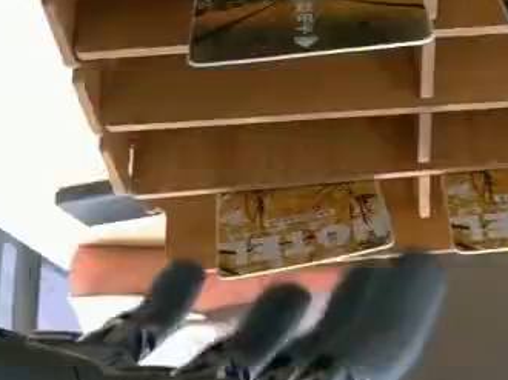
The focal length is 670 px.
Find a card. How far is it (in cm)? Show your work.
Position in the image: (290, 226)
Opposite edges: (217, 236), (389, 220)
Span in the image = sqrt((389 - 217)^2 + (236 - 220)^2) = 173 px
Actual span: about 5.5 cm
Distance from the camera = focal length * actual span / span in the image = 670 * 5.5 / 173 = 21.3 cm
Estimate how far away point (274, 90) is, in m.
0.21
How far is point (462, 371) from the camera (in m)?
0.33
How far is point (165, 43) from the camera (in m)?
0.19
